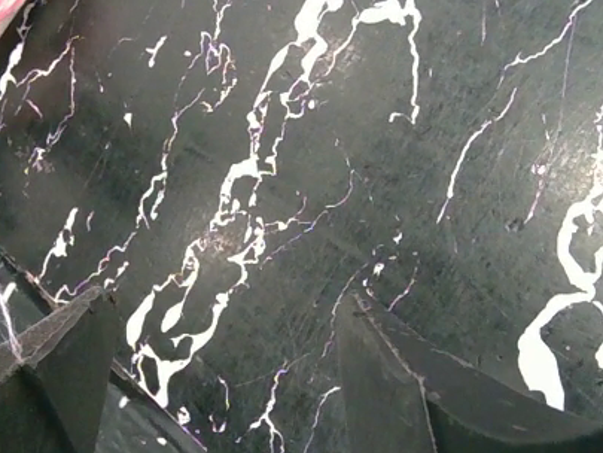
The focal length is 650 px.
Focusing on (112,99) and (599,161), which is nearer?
(599,161)

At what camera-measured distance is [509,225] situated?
0.226 meters

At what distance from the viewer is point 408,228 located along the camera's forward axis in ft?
0.792

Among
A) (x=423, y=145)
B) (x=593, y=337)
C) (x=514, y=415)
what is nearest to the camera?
(x=514, y=415)

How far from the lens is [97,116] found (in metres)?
0.317

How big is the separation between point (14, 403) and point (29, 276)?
26.2cm

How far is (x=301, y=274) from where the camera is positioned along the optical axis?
258 mm

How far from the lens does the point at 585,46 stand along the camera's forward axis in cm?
22.3

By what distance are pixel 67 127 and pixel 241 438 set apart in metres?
0.180

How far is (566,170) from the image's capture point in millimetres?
221

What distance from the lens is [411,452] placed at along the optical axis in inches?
3.24

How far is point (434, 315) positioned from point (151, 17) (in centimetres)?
19.5

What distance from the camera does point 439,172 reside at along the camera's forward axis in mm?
239

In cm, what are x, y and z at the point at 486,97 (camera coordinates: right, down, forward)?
(6.5, -4.6, 23.5)

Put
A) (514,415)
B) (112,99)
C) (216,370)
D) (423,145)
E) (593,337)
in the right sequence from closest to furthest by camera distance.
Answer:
(514,415), (593,337), (423,145), (216,370), (112,99)

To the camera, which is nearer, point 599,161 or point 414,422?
point 414,422

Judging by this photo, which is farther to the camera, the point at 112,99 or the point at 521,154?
the point at 112,99

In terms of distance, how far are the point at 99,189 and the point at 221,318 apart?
0.095 meters

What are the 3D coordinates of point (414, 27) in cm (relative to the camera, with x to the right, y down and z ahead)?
(4.3, -7.6, 25.0)

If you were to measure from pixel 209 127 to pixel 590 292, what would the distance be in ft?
0.544

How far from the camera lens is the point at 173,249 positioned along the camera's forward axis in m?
0.286

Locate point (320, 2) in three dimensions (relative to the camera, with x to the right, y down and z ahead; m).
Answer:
(0.008, -0.093, 0.270)

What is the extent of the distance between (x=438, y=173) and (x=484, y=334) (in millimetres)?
59
